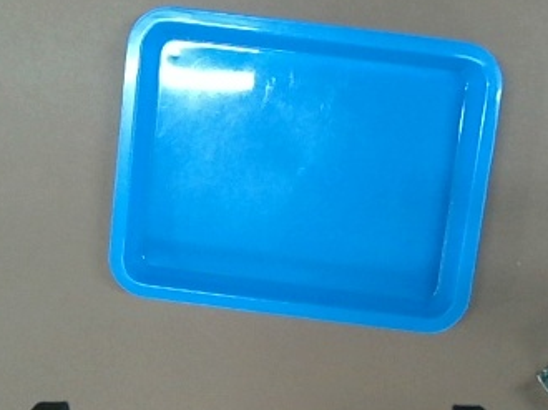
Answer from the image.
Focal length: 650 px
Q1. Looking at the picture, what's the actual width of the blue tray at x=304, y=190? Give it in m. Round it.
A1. 0.33m

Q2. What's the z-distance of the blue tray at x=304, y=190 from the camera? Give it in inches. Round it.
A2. 24in

